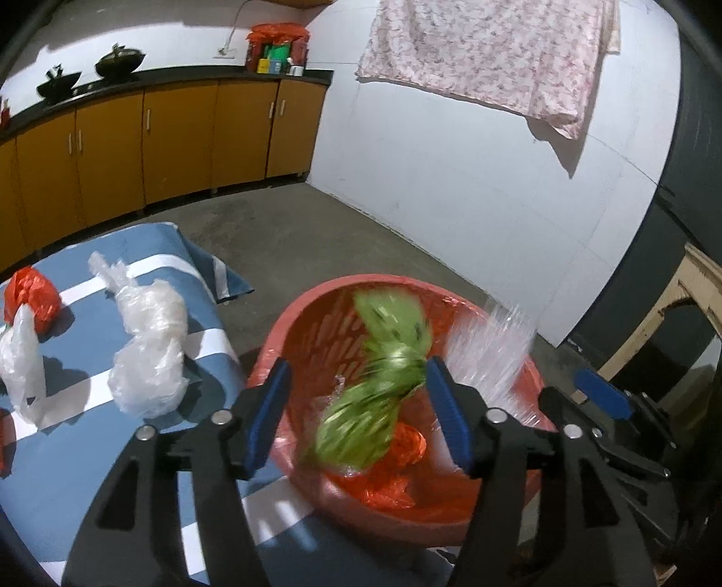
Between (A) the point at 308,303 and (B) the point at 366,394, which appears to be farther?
(A) the point at 308,303

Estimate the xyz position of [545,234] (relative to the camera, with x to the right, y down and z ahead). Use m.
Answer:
(0.810, -0.266, 0.991)

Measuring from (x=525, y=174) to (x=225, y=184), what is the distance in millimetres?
1621

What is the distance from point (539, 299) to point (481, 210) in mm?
504

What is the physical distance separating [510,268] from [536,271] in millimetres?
130

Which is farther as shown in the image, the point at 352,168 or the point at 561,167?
the point at 352,168

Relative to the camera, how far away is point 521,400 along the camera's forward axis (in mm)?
244

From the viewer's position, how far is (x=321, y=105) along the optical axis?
154.0 centimetres

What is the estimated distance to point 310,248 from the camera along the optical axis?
49.66 inches

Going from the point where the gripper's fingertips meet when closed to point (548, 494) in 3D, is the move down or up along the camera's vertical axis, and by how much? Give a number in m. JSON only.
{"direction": "down", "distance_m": 0.023}

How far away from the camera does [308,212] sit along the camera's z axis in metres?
1.540

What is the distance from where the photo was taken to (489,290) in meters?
1.288

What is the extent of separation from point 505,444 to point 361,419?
3.74 inches

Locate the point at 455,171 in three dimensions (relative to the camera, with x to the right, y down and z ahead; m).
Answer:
(0.462, -0.592, 1.182)

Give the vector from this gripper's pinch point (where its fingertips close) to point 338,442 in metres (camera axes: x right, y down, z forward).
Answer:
(-0.012, 0.046, 0.006)

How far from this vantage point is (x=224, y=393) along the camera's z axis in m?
0.162

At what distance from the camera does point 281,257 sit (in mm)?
1155

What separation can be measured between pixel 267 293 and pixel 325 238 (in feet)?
1.662

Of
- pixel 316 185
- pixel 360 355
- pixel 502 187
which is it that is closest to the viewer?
pixel 360 355

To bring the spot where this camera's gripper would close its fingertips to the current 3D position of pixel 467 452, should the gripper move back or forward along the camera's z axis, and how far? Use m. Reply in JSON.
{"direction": "back", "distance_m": 0.064}

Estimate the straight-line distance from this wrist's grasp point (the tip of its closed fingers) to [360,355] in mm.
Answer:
242

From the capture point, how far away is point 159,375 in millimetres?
131

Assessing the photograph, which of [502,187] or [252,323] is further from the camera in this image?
[502,187]

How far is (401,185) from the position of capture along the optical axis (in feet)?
4.667

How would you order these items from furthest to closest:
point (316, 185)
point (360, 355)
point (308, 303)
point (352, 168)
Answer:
1. point (316, 185)
2. point (352, 168)
3. point (360, 355)
4. point (308, 303)

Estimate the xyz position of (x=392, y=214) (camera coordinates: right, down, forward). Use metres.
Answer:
(0.186, -0.464, 1.538)

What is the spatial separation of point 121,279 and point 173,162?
1.427 metres
